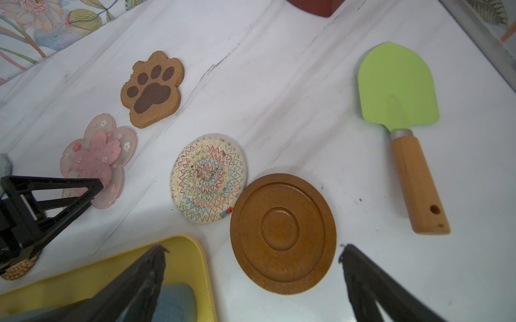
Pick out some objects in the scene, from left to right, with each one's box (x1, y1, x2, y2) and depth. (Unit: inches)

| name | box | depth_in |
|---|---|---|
| yellow tray | [0, 235, 217, 322] | 8.3 |
| pink flower coaster | [60, 114, 137, 209] | 11.5 |
| blue cloth | [117, 283, 197, 322] | 6.7 |
| paw-shaped cork coaster | [121, 51, 184, 128] | 11.3 |
| round woven coaster | [170, 135, 247, 224] | 9.0 |
| brown wooden coaster | [230, 174, 336, 294] | 7.5 |

